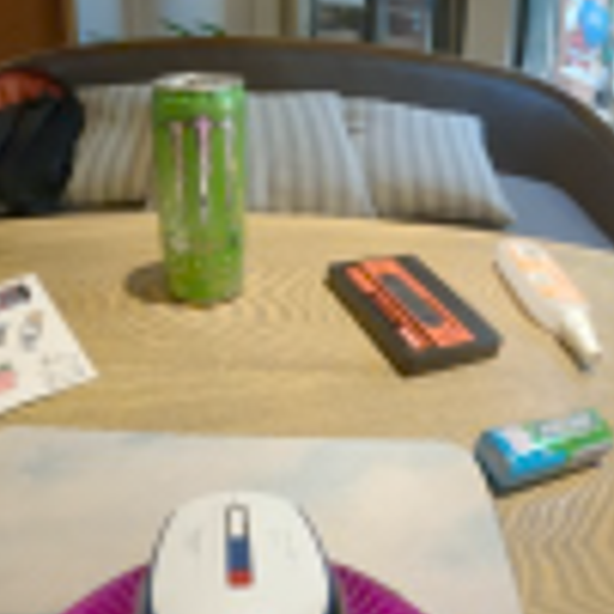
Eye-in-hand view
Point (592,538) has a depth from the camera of 22.4 cm.
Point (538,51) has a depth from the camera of 196.2 cm.
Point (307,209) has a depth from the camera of 106.2 cm.
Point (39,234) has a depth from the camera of 45.9 cm.
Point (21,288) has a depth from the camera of 37.3 cm.
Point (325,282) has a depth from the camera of 40.3 cm.
